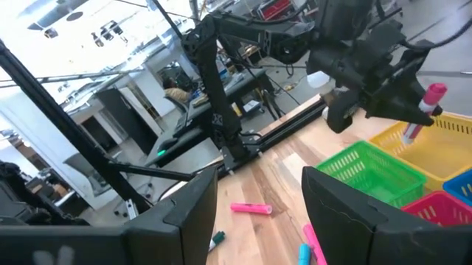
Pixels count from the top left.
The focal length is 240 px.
If horizontal pixel positions are counted from the image's left edge, is the blue marker at (305, 250)'s value larger or smaller than the gripper's? Answer: Larger.
Sideways bump of the magenta marker at (262, 209) with the gripper: leading edge is right or left, camera view? Answer: Right.
Suppose the picture is shown in a mirror. Does the red basket at (438, 207) then appear on the right? Answer: No.
